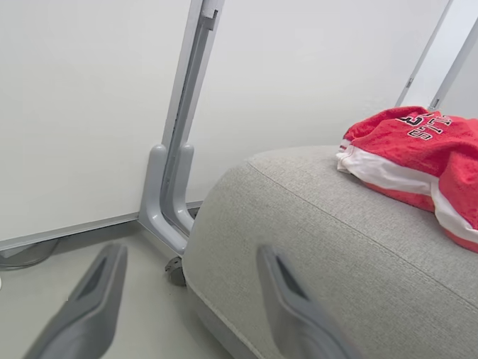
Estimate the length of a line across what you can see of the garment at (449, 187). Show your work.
Real size ≈ 13.2 cm
Opposite edges: (448, 235), (452, 116)
Size in pixels = √((452 − 448)² + (235 − 116)²) = 119 px
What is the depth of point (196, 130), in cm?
76.7
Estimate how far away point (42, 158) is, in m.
0.565
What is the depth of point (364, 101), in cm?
121.8
